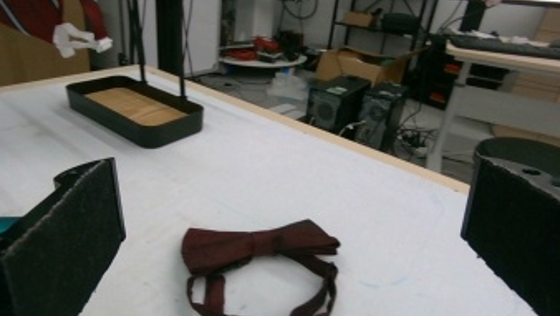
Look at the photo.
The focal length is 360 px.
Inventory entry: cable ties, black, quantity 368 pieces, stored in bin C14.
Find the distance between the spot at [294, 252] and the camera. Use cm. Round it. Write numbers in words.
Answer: twenty-eight centimetres
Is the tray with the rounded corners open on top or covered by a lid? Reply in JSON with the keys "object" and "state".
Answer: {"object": "tray", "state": "open"}
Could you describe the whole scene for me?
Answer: A dark maroon bow tie with its neck strap lies on a white tabletop between two black gripper fingers. A black tray with a brown bottom sits further back on the table. Behind it is a cluttered room with shelving, cardboard boxes, dark equipment on the floor and another table.
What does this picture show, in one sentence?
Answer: It shows a gripper's view of a bow tie lying on a white table, with a black tray and a cluttered workshop-like room behind it.
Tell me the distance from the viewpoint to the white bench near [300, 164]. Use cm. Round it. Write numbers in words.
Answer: forty-three centimetres
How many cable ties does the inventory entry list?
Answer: 368 pieces
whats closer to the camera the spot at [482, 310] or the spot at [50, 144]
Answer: the spot at [482, 310]
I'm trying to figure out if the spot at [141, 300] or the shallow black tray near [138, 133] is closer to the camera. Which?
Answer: the spot at [141, 300]
